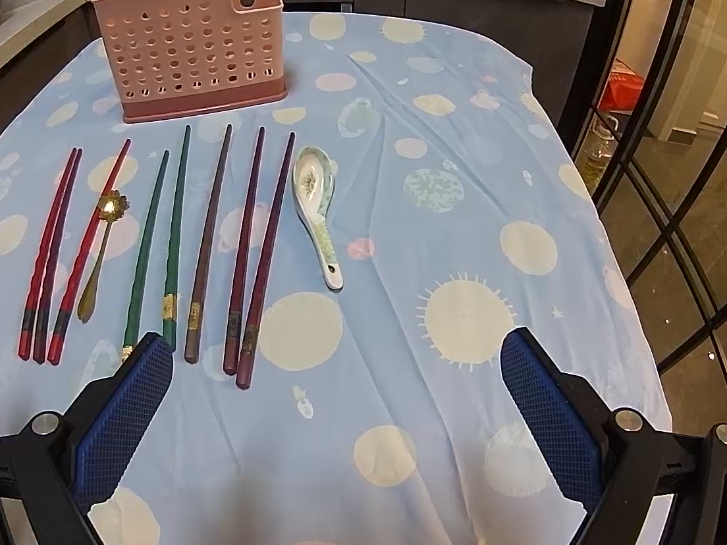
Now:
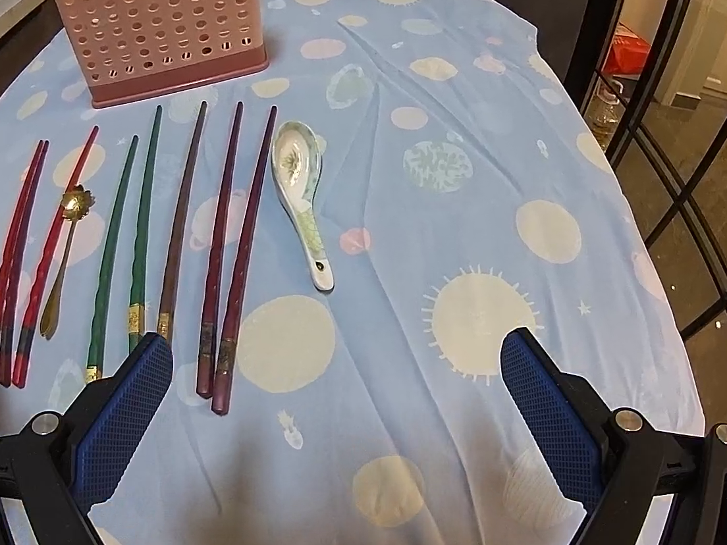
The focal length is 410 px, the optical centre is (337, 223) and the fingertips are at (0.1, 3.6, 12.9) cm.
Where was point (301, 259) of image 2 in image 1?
[315, 263]
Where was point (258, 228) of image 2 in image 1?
[278, 235]
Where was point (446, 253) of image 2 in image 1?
[438, 262]
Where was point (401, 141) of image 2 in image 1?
[403, 167]
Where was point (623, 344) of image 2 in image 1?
[592, 344]
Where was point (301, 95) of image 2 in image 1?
[316, 123]
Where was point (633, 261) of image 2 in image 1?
[604, 275]
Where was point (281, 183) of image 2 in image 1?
[300, 199]
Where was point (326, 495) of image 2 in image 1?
[331, 457]
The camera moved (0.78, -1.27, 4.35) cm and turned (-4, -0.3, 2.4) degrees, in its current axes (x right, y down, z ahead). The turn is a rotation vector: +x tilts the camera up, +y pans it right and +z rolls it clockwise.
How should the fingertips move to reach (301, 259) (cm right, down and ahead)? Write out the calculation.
In image 1: (315, 263)
Lens distortion: small
Without the rotation = (315, 263) rotated by (4, 0.3, -2.4) degrees = (318, 235)
Shift in y = 235 - 259 = -24 px
Pixels from centre = 235 - 223 = 12 px
Depth = (focal length * move down - pixels from centre * move ahead) / shift = (410 * (-1.27) - 12 * 4.35) / (-24) = (-520.7 - 52.2) / (-24) = -572.9 / (-24) = 23.9 cm
Right of the camera = (x - centre x) * depth / focal length = (301 - 337) * 23.9 / 410 = -2.1 cm
Down from the camera = (y - centre y) * depth / focal length = (259 - 223) * 23.9 / 410 = 2.1 cm
Offset = (right, down, depth) - fingertips = (-2.1, 2.1, 23.9) - (0.1, 3.6, 12.9) = (-2.2, -1.5, 11.0) cm
Is that point where the fingertips would close? no
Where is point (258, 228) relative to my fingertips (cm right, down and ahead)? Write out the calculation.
In image 1: (278, 235)
Lens distortion: small
Without the rotation = (278, 235) rotated by (4, 0.3, -2.4) degrees = (280, 209)
Shift in x = 280 - 258 = 22 px
Pixels from centre = 280 - 337 = -57 px
Depth = (focal length * move right - pixels from centre * move ahead) / shift = (410 * 0.78 - (-57) * 4.35) / 22 = (319.8 - (-247.95)) / 22 = 567.75 / 22 = 25.8 cm
Right of the camera = (x - centre x) * depth / focal length = (258 - 337) * 25.8 / 410 = -5.0 cm
Down from the camera = (y - centre y) * depth / focal length = (228 - 223) * 25.8 / 410 = 0.3 cm
Offset = (right, down, depth) - fingertips = (-5.0, 0.3, 25.8) - (0.1, 3.6, 12.9) = (-5.1, -3.3, 12.9) cm
Is that point where the fingertips would close? no
